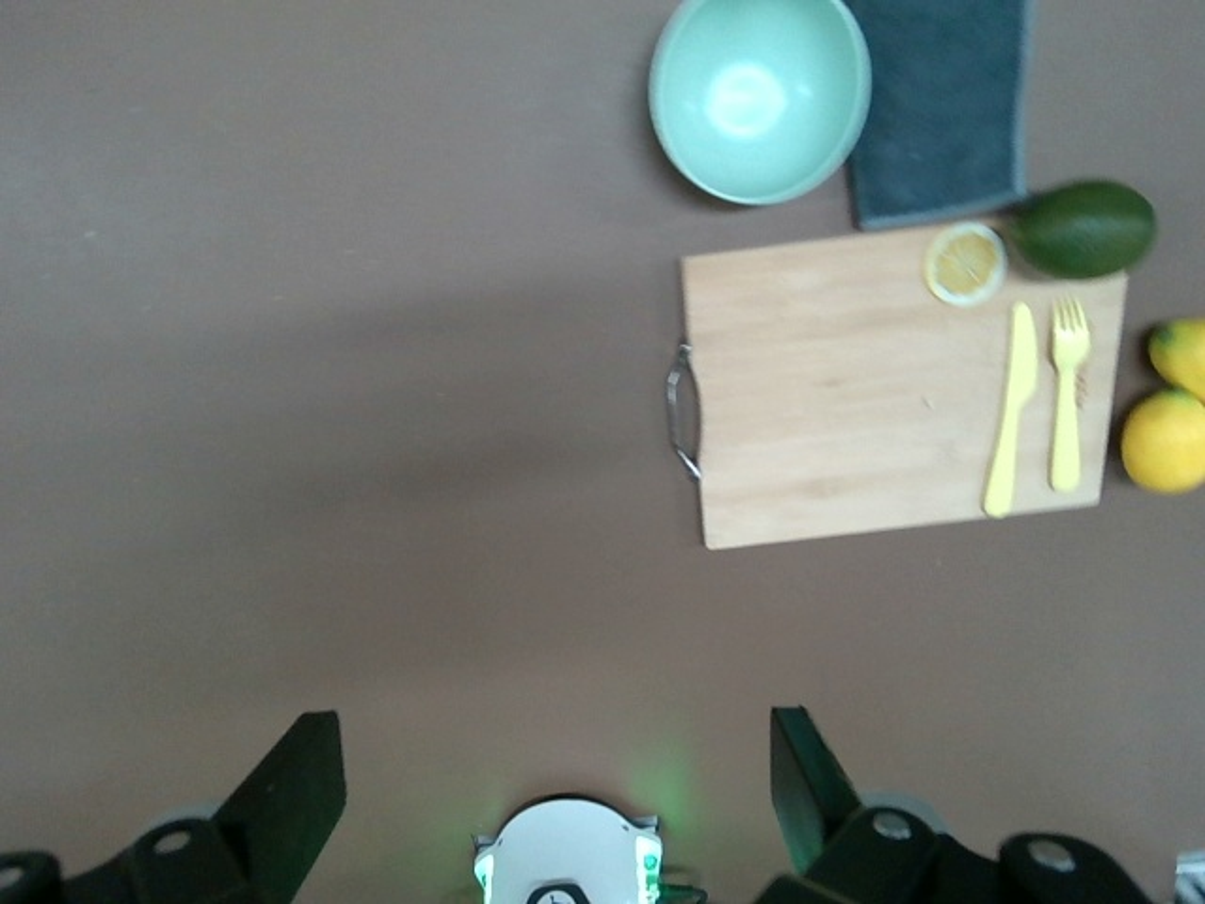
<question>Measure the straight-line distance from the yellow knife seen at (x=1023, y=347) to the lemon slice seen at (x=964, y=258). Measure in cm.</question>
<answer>approx. 8.7 cm</answer>
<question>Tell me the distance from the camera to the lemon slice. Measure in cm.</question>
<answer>approx. 52.6 cm</answer>
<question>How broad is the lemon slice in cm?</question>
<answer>approx. 5.9 cm</answer>
